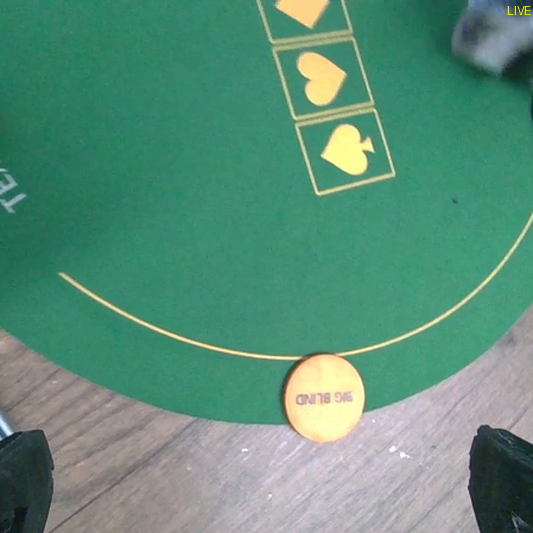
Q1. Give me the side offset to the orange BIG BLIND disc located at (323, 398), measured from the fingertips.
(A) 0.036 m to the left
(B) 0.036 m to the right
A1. B

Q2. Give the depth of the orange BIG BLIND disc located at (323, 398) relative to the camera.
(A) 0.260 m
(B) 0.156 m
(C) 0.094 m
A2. A

